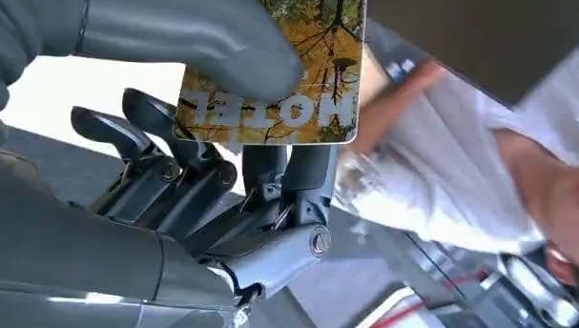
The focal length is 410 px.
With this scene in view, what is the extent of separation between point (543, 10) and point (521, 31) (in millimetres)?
20

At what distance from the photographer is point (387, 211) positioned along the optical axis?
0.590m

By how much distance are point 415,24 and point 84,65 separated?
0.288 metres

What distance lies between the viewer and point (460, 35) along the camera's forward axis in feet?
1.066

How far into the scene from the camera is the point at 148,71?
0.391 meters

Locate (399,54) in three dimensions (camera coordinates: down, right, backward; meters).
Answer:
(-0.164, 0.165, -0.614)

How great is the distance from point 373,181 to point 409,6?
0.858 ft

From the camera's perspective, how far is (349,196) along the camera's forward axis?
57.5 centimetres

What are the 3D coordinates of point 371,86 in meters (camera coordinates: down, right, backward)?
(-0.123, 0.130, -0.650)

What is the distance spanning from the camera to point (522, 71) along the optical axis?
11.07 inches

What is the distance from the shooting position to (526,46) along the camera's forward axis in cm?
28.7

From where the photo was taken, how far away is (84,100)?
1.221ft

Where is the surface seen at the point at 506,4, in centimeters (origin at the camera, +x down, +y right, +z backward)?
(-12.3, 16.8, -31.2)

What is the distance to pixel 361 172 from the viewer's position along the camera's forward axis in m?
0.565

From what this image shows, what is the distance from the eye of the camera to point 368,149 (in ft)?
2.157
